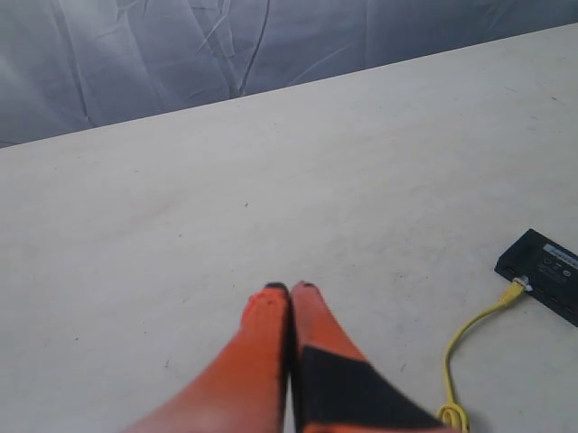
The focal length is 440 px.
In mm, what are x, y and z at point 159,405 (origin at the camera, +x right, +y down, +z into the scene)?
(-107, 175, 376)

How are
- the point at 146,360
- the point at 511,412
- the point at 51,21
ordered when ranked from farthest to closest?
the point at 51,21, the point at 146,360, the point at 511,412

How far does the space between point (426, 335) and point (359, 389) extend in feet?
1.179

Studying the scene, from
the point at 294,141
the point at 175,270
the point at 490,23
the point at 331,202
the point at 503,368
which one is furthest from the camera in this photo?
the point at 490,23

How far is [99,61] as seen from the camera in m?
0.730

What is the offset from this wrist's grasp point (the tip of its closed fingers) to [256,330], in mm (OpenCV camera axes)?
(-8, -5, -31)

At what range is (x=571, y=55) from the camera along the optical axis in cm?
70.2

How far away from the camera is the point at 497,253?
1.487 feet

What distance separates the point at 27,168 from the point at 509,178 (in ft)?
2.039

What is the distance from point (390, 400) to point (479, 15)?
938 mm

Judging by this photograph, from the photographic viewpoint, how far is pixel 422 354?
1.270 feet

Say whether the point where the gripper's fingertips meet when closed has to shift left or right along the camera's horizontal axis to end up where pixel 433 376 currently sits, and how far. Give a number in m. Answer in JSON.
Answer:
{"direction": "right", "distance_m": 0.120}

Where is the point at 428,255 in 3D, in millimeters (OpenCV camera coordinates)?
(145, 61, 458)

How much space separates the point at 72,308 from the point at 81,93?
43.5 cm

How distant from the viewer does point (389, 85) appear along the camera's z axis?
0.685 m

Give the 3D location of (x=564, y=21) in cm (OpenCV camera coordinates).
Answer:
(55.9, -35.4, 90.6)

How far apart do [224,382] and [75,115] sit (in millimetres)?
802

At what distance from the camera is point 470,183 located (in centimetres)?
52.5

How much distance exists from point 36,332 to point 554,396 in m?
0.461

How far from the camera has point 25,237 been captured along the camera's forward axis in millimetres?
522

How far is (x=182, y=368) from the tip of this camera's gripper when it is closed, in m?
0.316

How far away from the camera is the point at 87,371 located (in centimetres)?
40.2

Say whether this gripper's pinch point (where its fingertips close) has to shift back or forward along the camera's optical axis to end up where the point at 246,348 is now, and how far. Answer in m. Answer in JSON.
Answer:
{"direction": "back", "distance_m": 0.038}

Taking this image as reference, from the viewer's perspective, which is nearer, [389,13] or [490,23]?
[389,13]

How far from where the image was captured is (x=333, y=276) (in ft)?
1.473

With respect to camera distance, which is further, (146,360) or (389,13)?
(389,13)

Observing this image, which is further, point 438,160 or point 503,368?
point 438,160
